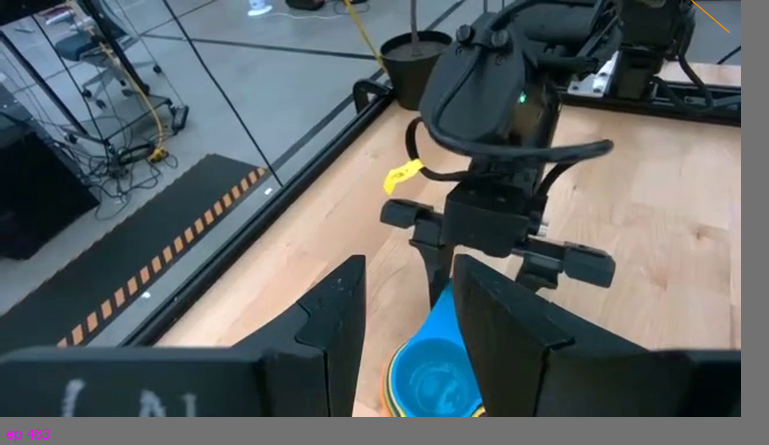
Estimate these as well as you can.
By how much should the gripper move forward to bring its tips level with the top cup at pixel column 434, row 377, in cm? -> About 13.3 centimeters
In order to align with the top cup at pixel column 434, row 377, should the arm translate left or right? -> Right
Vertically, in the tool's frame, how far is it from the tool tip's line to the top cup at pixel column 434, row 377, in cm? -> Down 16.5 centimeters
